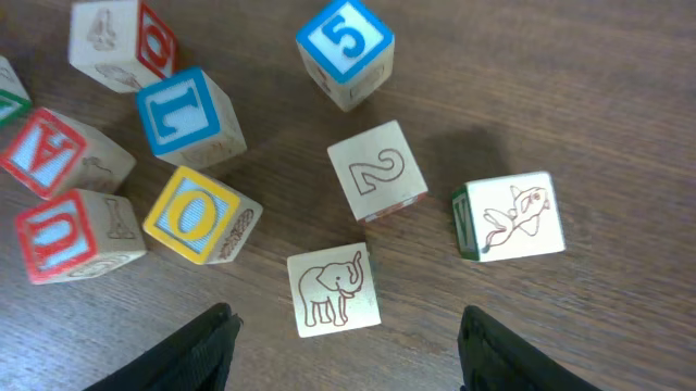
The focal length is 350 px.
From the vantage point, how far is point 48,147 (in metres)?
0.146

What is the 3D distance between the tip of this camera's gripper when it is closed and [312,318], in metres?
0.037

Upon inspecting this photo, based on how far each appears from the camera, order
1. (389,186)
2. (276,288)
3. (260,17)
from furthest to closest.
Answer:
1. (260,17)
2. (276,288)
3. (389,186)

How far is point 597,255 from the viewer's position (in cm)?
15.4

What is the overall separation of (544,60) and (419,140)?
7.3 cm

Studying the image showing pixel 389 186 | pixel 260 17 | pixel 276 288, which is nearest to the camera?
pixel 389 186

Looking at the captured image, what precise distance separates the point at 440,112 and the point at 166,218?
5.08 inches

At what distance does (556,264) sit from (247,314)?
0.460ft

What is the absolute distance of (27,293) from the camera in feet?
0.559

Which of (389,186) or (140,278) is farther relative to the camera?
(140,278)

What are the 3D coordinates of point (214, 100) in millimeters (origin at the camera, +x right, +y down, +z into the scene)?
(-53, -39, 144)

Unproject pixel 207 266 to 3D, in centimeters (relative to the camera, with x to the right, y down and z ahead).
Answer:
(-6.5, 3.4, 16.6)

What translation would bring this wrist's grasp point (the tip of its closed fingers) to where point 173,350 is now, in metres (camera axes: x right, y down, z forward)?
(-0.033, -0.005, -0.028)

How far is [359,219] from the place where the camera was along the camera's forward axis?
0.441ft

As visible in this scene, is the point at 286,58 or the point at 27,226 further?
the point at 286,58

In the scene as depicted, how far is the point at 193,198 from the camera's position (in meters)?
0.138

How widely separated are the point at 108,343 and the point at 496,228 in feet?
0.590

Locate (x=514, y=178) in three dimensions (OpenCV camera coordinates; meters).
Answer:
(0.063, -0.006, 0.130)

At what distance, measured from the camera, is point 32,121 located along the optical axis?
0.486 ft

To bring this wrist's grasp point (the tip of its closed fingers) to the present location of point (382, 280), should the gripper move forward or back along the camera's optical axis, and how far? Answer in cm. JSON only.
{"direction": "forward", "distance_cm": 6.4}

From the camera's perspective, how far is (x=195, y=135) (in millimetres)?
141

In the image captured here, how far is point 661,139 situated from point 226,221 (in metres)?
0.195

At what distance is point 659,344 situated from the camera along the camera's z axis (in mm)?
147

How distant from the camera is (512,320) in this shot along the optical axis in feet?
0.501

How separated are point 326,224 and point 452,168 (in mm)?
64

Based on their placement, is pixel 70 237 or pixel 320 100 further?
pixel 320 100

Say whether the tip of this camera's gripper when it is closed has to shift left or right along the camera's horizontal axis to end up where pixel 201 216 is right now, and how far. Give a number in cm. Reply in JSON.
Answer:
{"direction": "left", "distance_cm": 5.6}
